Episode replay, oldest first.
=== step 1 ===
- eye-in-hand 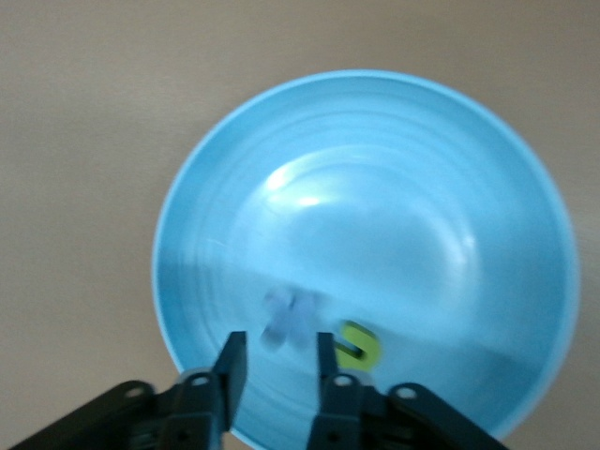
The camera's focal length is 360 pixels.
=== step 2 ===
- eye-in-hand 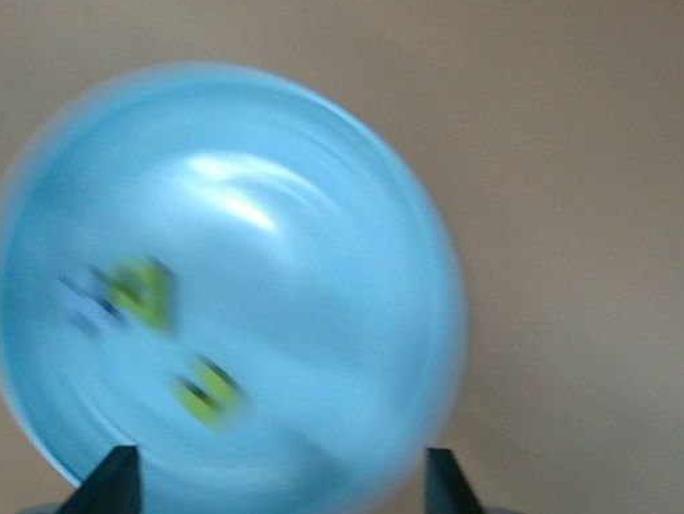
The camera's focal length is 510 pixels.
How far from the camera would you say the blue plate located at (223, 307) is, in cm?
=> 23.1
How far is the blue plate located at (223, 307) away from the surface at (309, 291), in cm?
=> 4.0
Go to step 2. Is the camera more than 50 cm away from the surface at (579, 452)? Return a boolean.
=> false
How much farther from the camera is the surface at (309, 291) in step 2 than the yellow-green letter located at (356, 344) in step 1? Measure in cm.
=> 3.4
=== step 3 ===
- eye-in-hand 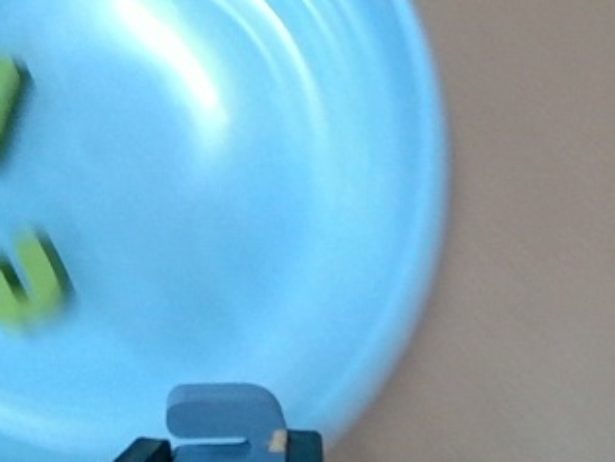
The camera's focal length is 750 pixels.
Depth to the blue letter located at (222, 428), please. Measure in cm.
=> 14.3
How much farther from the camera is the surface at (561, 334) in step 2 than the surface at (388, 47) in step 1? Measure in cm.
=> 4.3
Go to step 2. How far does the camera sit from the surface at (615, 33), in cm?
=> 22.2
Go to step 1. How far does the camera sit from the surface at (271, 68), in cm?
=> 19.6
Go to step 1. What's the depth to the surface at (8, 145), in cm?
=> 21.9
